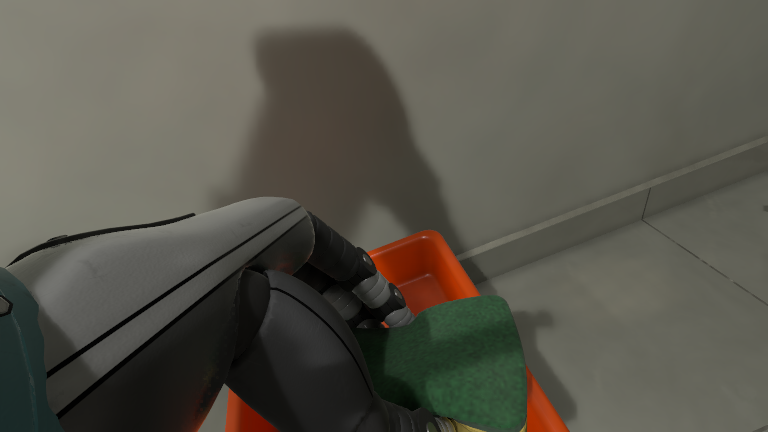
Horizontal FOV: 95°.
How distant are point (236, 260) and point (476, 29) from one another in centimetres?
45.5

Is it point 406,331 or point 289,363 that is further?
point 406,331

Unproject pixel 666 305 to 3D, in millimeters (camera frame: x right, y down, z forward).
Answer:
(465, 147, 582)

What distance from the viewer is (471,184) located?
57.3cm

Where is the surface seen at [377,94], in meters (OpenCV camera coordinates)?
(-0.008, -0.155, 0.450)

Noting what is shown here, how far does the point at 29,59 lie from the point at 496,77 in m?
0.517

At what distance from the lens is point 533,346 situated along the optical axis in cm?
58.4

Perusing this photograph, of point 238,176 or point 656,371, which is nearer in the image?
point 238,176

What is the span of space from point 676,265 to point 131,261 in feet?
2.651

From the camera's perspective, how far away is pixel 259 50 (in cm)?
38.9

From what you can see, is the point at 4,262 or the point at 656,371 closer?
the point at 4,262

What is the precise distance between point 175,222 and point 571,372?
0.612 meters

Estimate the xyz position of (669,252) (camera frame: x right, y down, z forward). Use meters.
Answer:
(0.529, 0.068, 0.655)

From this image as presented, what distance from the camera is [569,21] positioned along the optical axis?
46.2 centimetres

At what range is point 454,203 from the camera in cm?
58.7

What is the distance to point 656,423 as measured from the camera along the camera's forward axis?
46.7 centimetres

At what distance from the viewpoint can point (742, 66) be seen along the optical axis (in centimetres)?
58.2

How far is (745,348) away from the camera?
1.665 feet

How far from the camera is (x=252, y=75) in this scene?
0.401 m

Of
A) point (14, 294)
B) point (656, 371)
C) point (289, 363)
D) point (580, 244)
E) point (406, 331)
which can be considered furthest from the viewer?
point (580, 244)

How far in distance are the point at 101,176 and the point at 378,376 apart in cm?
44.5

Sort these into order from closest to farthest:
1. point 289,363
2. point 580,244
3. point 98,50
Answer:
1. point 289,363
2. point 98,50
3. point 580,244

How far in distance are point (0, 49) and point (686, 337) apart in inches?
35.98
